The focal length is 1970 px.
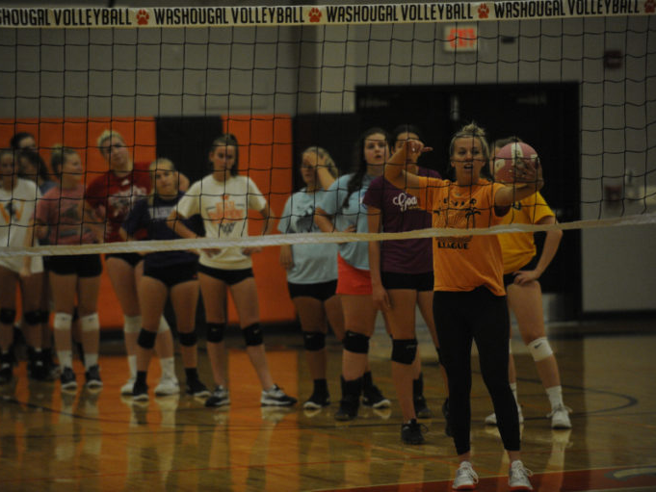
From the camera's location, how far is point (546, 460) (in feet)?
31.7

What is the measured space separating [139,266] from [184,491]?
581 centimetres

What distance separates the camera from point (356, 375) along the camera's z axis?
11807 mm

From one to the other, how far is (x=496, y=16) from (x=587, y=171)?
48.3ft

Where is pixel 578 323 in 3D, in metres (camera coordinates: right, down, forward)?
(3.15, 0.97, 24.78)

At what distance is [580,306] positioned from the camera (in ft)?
81.9

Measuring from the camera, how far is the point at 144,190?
14661mm

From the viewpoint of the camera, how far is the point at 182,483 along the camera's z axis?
9.00 meters

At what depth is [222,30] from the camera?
22.8 m

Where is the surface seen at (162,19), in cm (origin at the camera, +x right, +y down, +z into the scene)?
(-81, -111, 967)

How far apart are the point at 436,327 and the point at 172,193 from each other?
228 inches

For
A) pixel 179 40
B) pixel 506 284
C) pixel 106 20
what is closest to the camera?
pixel 106 20

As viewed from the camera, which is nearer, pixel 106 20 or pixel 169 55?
pixel 106 20

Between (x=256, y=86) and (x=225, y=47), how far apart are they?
626 mm

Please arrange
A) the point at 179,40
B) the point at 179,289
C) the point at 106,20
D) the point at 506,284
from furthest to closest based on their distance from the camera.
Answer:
the point at 179,40 > the point at 179,289 > the point at 506,284 > the point at 106,20

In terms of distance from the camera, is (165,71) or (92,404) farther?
(165,71)

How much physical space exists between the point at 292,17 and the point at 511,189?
173 cm

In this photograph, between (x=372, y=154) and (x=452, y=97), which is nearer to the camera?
(x=372, y=154)

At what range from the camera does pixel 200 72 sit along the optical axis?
23.6 meters

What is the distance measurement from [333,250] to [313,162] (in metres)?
0.71

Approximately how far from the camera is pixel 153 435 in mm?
11539

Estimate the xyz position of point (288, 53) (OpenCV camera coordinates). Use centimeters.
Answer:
(-48, -233, 2381)

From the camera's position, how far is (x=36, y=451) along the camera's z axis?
423 inches
